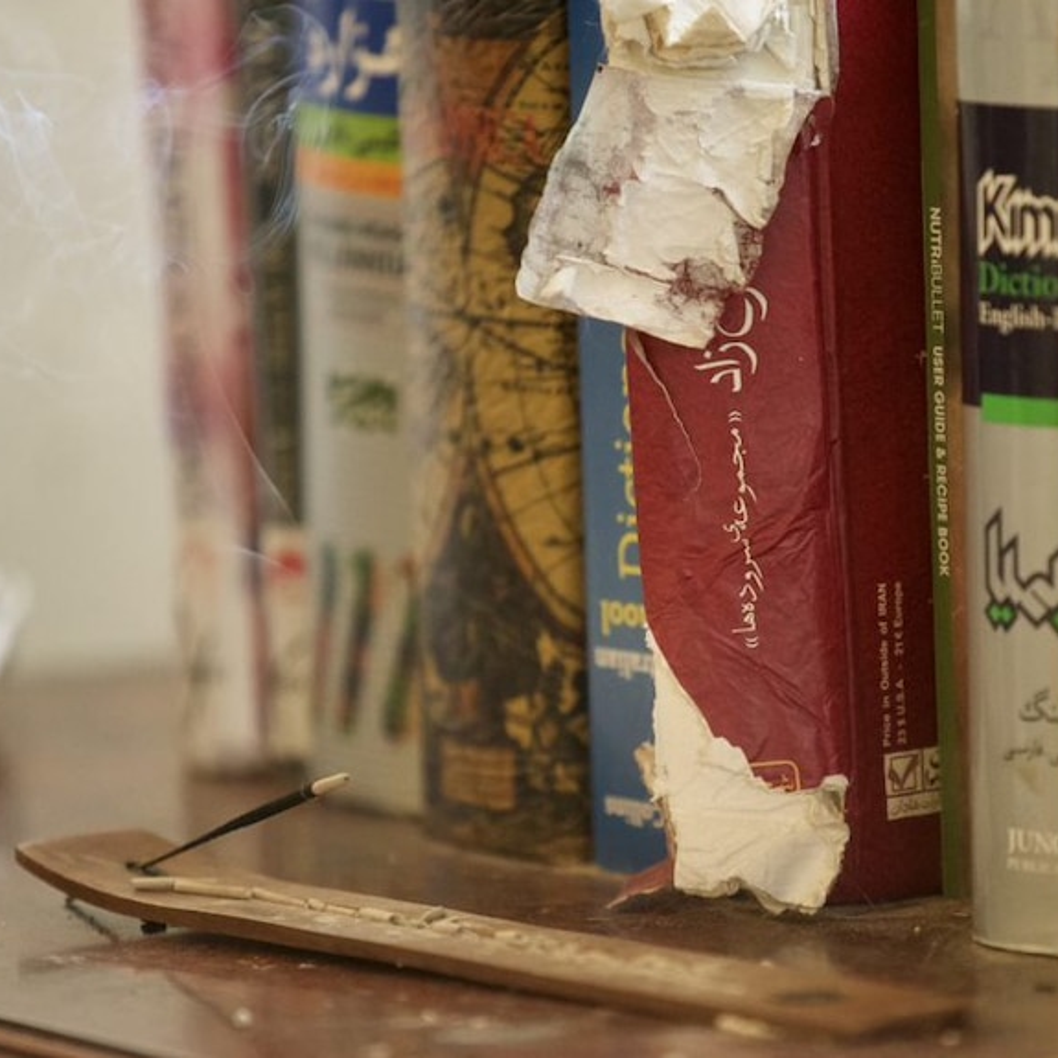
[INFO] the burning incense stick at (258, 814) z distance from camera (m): 0.852
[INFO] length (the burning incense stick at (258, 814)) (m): 0.055
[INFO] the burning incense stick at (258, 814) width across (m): 0.004
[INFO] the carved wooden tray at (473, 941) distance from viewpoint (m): 0.782
